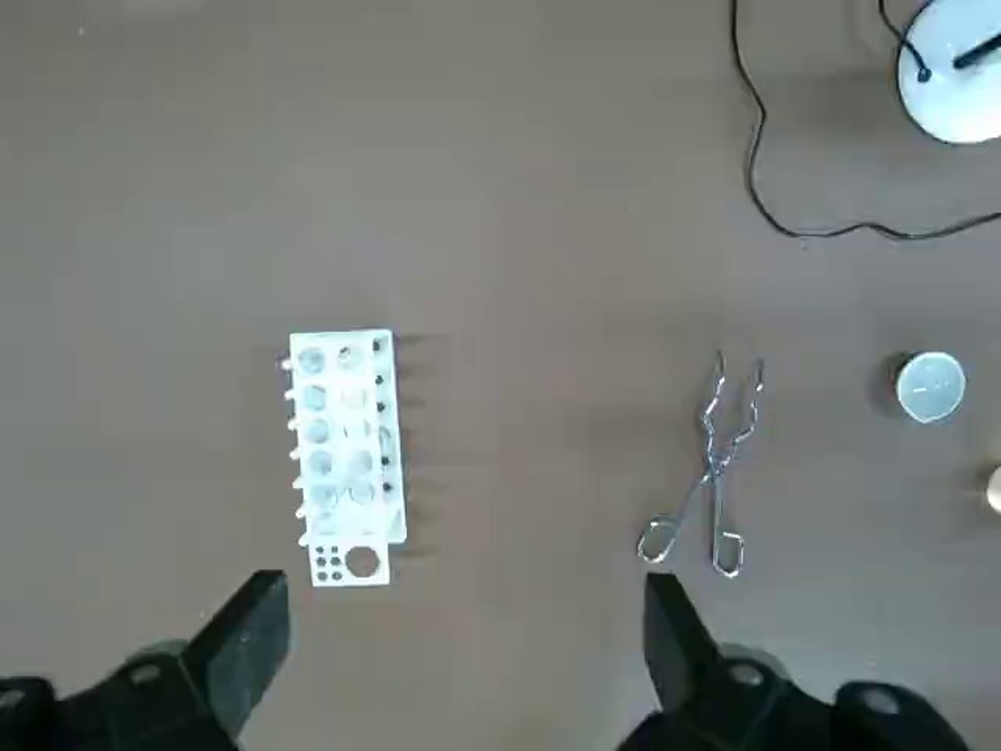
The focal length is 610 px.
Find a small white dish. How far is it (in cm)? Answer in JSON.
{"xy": [932, 379], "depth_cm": 58.5}
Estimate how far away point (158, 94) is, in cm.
56.8
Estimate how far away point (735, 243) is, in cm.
58.6
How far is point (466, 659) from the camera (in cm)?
65.9
